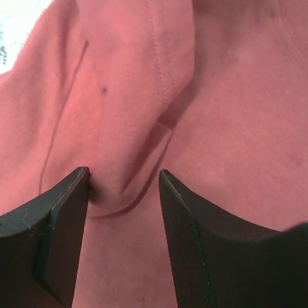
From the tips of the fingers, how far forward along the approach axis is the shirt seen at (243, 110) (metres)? 0.025
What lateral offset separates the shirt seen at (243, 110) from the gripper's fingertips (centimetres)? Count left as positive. -6.4
